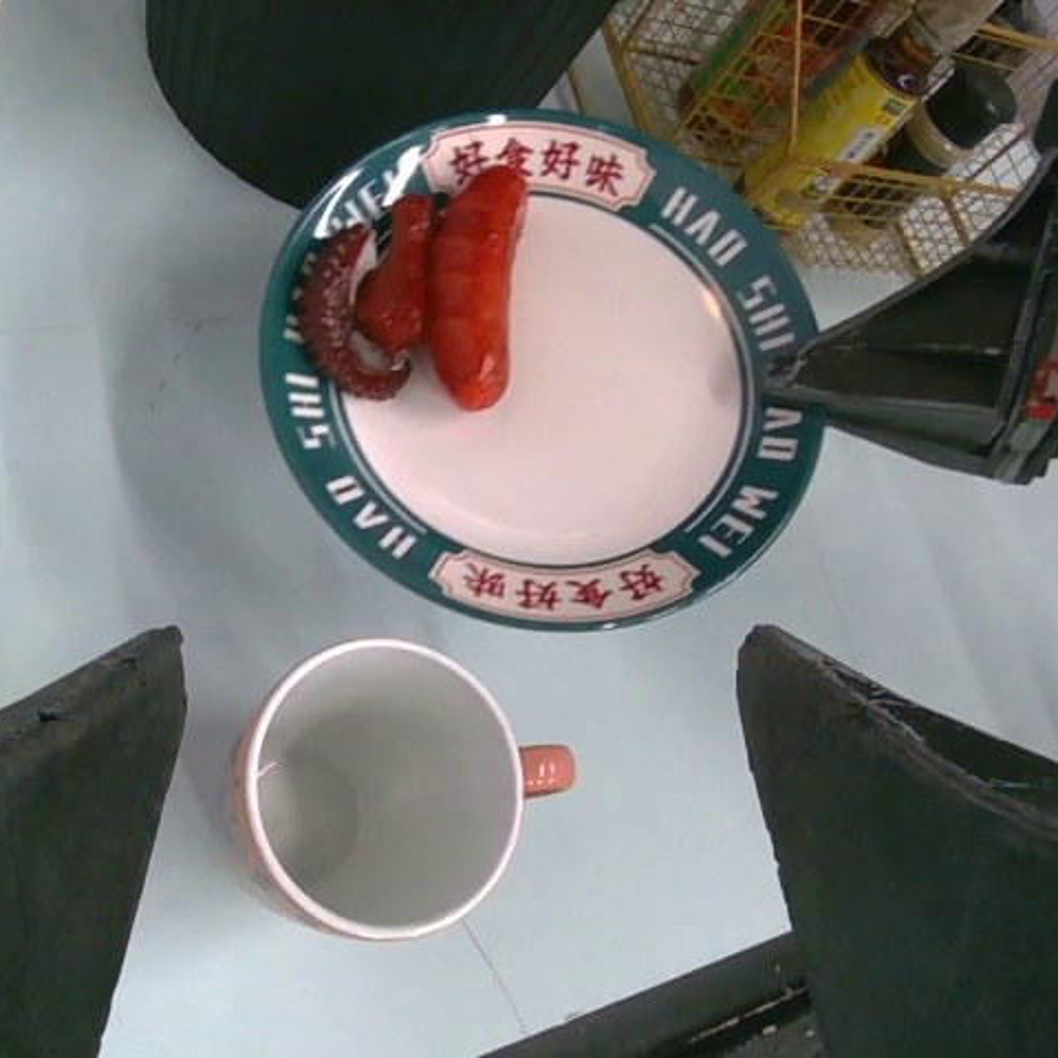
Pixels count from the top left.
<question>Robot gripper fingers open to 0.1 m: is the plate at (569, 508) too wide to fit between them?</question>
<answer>yes</answer>
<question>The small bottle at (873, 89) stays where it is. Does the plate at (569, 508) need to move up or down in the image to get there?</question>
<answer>up</answer>
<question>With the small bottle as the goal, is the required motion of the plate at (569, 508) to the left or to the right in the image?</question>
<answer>right</answer>
